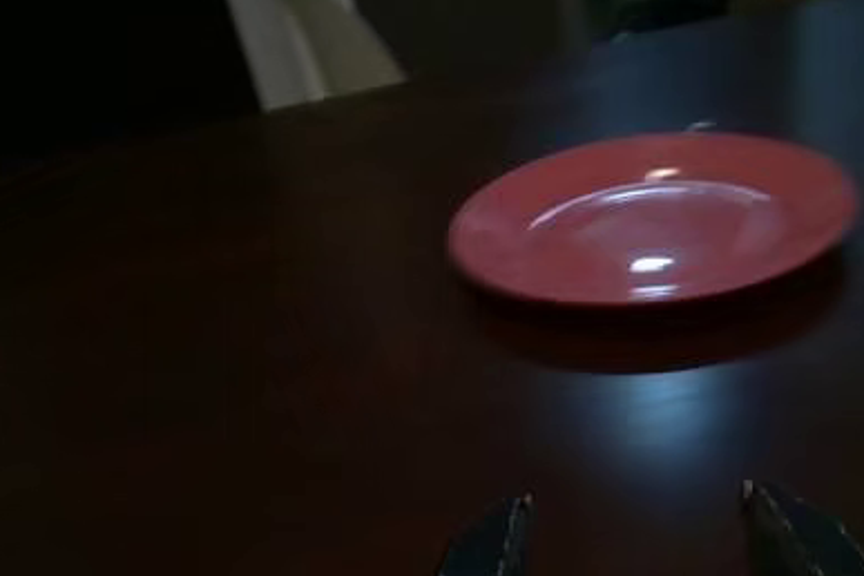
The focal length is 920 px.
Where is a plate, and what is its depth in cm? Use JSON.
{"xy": [657, 217], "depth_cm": 46.8}
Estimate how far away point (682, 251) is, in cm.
43.5
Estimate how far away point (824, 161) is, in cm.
47.1
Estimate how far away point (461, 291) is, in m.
0.436
